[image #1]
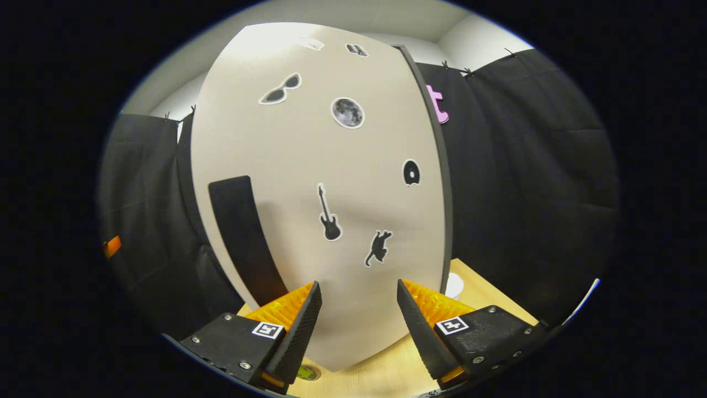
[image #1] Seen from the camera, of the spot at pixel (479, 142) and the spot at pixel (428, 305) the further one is the spot at pixel (479, 142).
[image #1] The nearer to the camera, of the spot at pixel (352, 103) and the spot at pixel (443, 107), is the spot at pixel (352, 103).
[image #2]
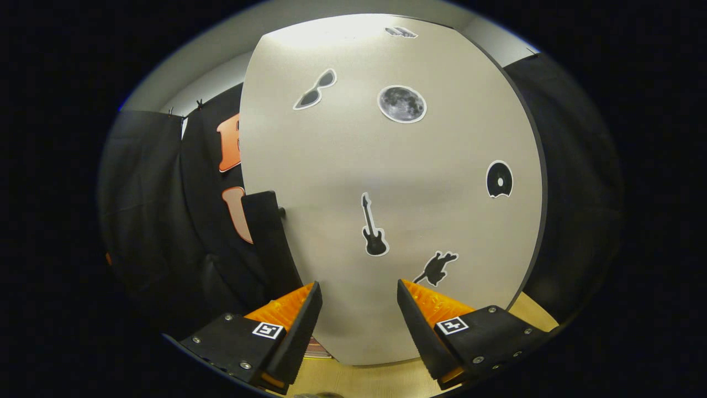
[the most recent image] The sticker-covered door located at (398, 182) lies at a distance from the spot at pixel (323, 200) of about 6.3 centimetres.
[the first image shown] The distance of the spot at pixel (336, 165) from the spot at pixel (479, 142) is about 38.9 centimetres.
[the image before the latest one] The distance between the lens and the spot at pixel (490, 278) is 36.7 centimetres.
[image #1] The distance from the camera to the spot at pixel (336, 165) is 12.0 centimetres.
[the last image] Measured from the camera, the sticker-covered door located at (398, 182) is 14.0 centimetres away.
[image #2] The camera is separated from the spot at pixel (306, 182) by 14.2 centimetres.
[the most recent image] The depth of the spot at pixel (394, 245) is 14.5 centimetres.
